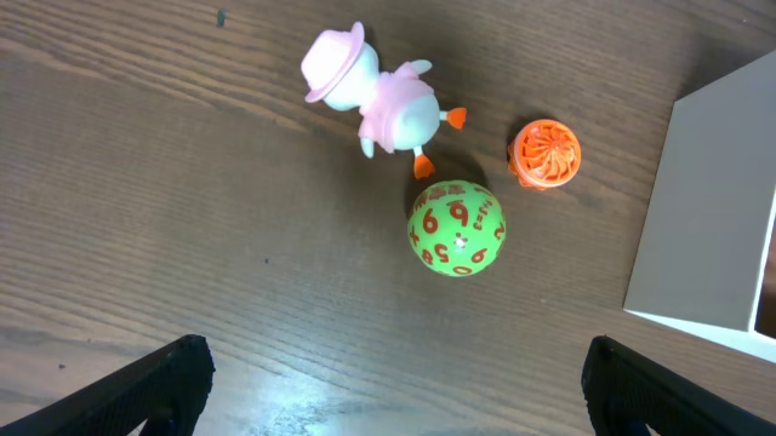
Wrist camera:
Given the gripper's current pointing direction, how far ahead of the fingertips is the orange toy near (546, 153)?
A: 12.6 inches
B: 8.5 inches
B: 8.5 inches
teleop check: sideways distance from claw to the green ball?
A: right by 1.6 inches
B: left by 1.6 inches
A: right by 1.6 inches
How far must the arm move sideways so the gripper is aligned with the orange toy near (546, 153)?
A: right by 4.6 inches
B: left by 4.6 inches
A: right by 4.6 inches
What forward distance along the approach axis separates the fingertips from the green ball?
A: 18.7 inches
B: 5.7 inches
C: 10.3 inches
B: 5.7 inches
